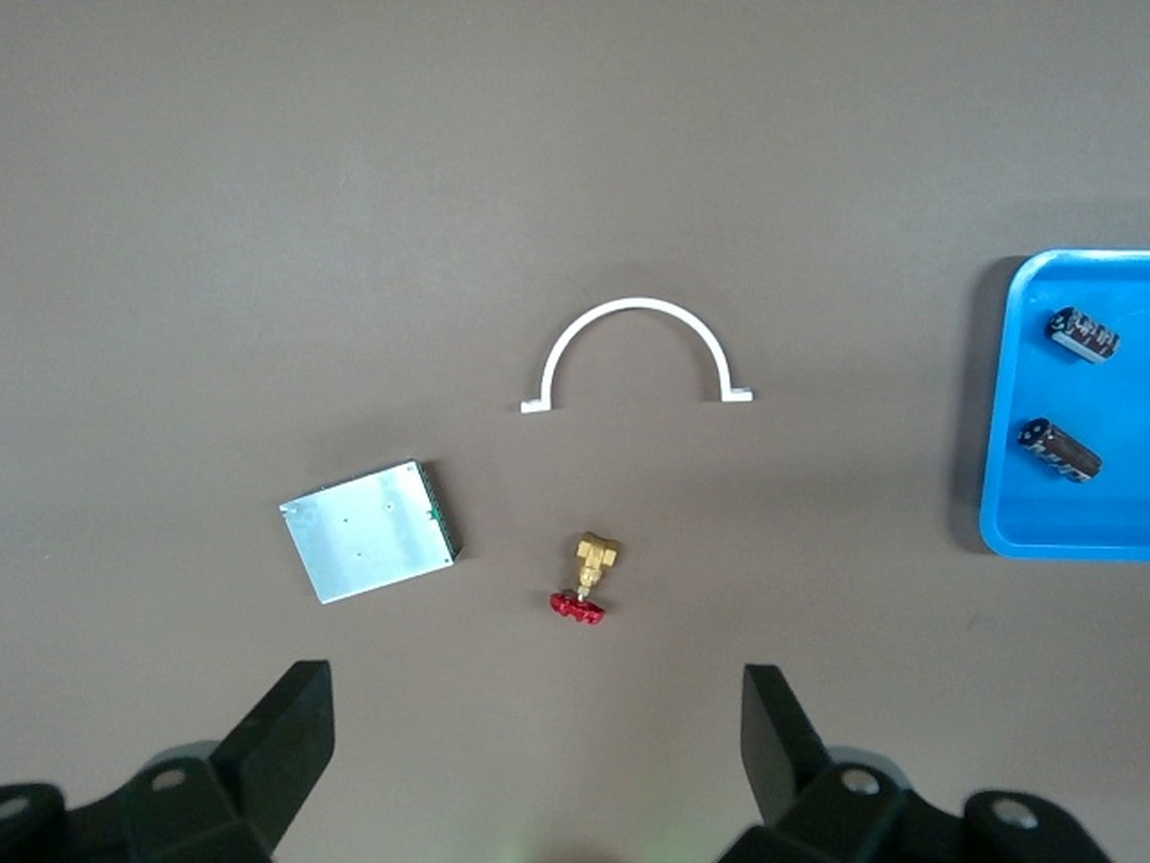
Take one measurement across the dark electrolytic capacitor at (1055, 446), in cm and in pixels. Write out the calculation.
Physical size ≈ 6.9 cm
Edge pixels: (1025, 425), (1094, 475)
Size in the image = √((1094 - 1025)² + (475 - 425)²) = 85 px
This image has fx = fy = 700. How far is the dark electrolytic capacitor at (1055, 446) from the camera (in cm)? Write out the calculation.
Depth = focal length × physical size / size in the image = 700 × 6.9 / 85 = 56.8 cm
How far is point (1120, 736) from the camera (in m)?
0.665
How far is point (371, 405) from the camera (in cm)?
62.9
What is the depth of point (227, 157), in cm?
59.2
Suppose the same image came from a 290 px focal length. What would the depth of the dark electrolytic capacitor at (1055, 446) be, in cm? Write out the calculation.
Depth = focal length × physical size / size in the image = 290 × 6.9 / 85 = 23.5 cm
